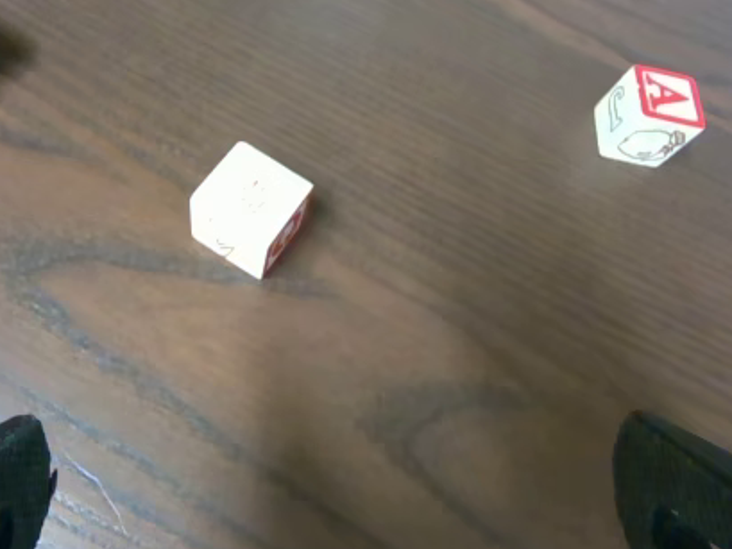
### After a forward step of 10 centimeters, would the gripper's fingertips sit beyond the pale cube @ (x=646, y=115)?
no

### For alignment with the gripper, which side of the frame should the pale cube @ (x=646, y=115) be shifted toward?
left

